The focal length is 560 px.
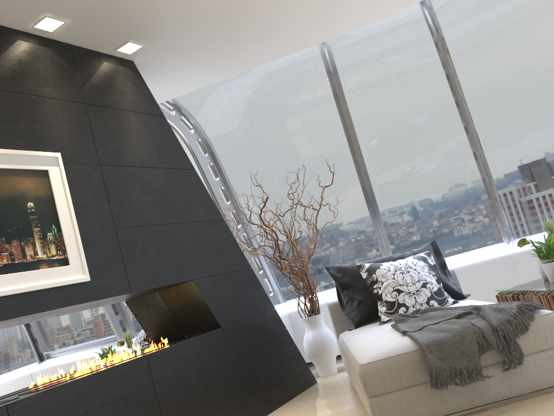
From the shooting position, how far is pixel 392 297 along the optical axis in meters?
4.30

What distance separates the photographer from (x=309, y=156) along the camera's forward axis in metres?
6.27

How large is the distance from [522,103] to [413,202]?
149 centimetres

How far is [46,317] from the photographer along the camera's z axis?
11.2 feet

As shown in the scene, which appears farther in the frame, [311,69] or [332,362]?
[311,69]

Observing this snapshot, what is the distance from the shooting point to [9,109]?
127 inches

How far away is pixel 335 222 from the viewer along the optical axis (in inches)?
252

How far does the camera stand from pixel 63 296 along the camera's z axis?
3140 mm

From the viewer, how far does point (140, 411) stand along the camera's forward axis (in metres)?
3.34

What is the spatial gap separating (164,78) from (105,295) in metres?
2.16

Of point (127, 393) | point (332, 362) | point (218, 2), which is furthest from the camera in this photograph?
point (332, 362)

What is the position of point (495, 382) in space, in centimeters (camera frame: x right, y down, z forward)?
(119, 95, 305)

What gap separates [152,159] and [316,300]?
7.57 feet

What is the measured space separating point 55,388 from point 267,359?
78.9 inches

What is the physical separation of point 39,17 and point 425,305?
10.8 ft

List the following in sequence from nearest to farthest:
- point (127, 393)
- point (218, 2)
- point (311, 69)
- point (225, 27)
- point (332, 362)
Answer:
point (127, 393)
point (218, 2)
point (225, 27)
point (332, 362)
point (311, 69)

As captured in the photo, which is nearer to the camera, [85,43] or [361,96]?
[85,43]

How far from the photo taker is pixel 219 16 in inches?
158

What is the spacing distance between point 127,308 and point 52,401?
3.74 feet

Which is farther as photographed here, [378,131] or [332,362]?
[378,131]

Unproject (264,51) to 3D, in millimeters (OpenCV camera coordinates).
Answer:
(-106, -1342, 4815)

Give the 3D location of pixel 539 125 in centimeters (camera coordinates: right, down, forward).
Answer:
(260, -82, 559)

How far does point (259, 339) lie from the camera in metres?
4.56
